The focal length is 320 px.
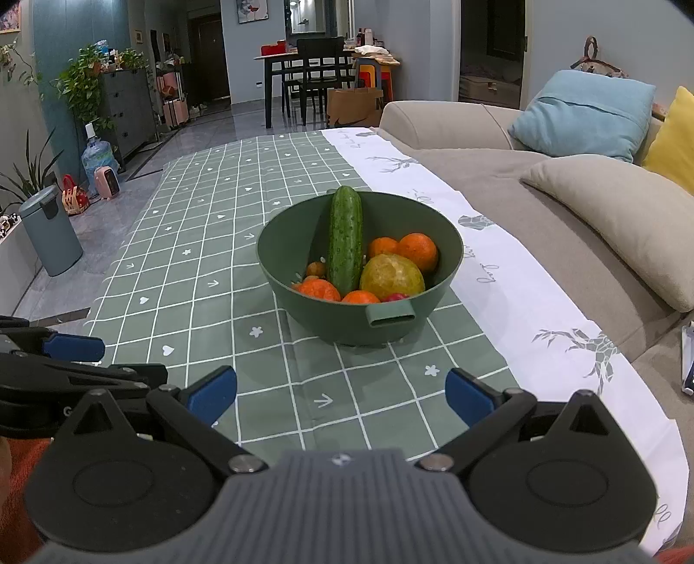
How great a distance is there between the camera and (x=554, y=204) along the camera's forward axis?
51.2 centimetres

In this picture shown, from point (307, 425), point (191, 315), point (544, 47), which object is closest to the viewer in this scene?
point (307, 425)

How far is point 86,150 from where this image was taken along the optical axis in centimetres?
171.2

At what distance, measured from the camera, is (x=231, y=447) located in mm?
61

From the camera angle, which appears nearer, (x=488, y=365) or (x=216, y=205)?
(x=488, y=365)

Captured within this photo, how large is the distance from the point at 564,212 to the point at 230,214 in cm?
60.1

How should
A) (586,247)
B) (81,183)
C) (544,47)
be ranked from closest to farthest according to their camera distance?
(586,247), (544,47), (81,183)

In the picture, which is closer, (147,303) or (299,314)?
(299,314)

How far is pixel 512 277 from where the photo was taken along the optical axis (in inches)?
14.56

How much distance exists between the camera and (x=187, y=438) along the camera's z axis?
6.2 centimetres

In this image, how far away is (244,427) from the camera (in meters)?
0.24

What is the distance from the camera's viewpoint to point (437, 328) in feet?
1.03

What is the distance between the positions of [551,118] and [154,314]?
3.629 ft

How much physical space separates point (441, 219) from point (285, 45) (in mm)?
3038

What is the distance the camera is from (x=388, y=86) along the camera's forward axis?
2364mm

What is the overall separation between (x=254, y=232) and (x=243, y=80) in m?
4.70

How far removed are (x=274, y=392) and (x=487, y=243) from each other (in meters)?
0.35

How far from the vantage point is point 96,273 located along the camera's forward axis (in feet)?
3.69

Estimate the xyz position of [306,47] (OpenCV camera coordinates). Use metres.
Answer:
(-0.314, -2.128, 2.216)

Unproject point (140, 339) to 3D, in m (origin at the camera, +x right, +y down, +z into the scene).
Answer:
(-0.227, 0.052, 0.313)

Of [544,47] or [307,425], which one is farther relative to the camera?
[544,47]

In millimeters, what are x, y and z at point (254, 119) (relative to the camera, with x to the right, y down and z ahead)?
(-1010, -1987, 3249)

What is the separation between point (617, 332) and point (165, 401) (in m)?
0.46
